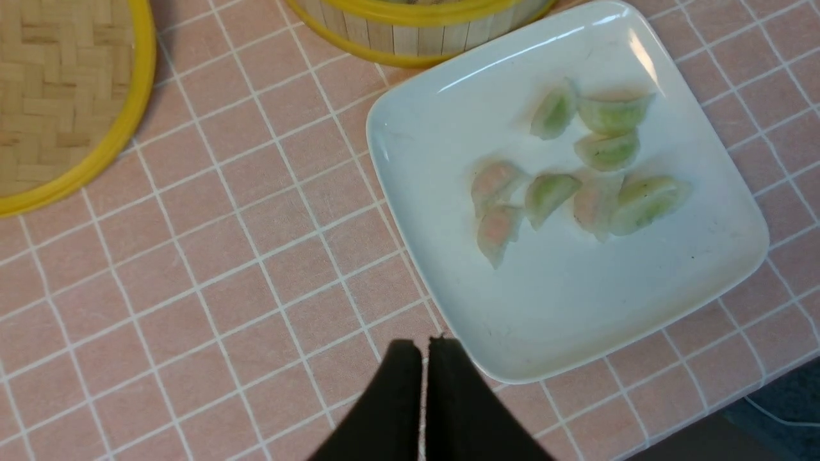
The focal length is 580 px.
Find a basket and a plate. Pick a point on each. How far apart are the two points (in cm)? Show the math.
Basket: at (397, 32), depth ≈ 39.9 cm
Plate: at (579, 295), depth ≈ 40.6 cm
Difference across the image ≈ 22.2 cm
Depth difference = 40.6 - 39.9 = 0.7 cm
Total distance = √(difference across the image² + depth difference²) = √(22.2² + 0.7²) = 22.2 cm
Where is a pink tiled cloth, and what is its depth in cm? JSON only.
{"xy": [212, 289], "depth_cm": 41.4}
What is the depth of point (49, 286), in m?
0.413
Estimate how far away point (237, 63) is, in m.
0.447
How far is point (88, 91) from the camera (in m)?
0.429
